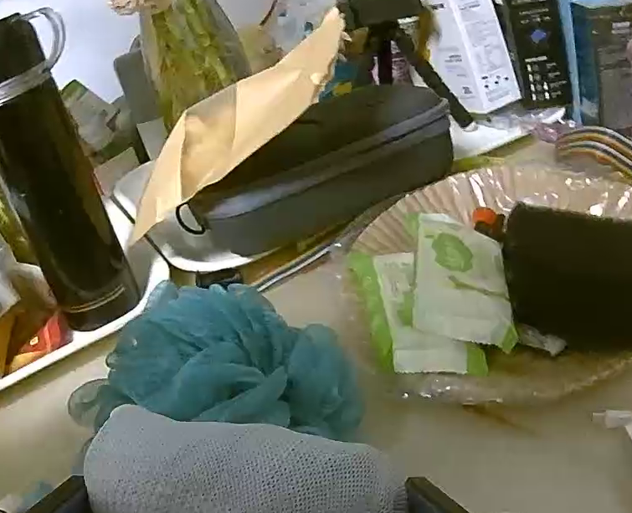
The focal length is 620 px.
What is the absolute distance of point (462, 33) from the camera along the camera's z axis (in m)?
0.57

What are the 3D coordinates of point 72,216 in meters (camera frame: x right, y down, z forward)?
(-0.172, -0.032, 0.423)

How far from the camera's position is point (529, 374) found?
31.2cm

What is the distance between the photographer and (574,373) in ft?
0.99

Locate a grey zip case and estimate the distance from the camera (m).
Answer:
[326,167], 0.439 m

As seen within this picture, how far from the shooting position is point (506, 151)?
1.783ft

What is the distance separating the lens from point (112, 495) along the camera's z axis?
113 mm

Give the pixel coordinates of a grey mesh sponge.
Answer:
(225, 460)

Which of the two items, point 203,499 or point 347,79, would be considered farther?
point 347,79

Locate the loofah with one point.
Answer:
(225,360)

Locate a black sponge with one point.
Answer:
(610, 276)

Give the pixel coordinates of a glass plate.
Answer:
[535,381]

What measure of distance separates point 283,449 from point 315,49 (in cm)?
36.5

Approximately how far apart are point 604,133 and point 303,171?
0.22 metres

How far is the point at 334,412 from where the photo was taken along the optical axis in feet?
0.87

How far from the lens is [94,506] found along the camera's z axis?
114 mm

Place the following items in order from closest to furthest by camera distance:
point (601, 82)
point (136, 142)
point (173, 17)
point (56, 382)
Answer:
point (56, 382) < point (601, 82) < point (173, 17) < point (136, 142)

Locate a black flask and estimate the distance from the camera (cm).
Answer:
[45, 176], 40.4 cm

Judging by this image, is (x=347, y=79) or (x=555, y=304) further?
(x=347, y=79)

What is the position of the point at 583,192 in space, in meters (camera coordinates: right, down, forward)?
(0.191, -0.049, 0.419)

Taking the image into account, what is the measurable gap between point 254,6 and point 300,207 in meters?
0.79

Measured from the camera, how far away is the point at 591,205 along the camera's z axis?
408 millimetres

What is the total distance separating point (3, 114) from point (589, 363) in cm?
38.6
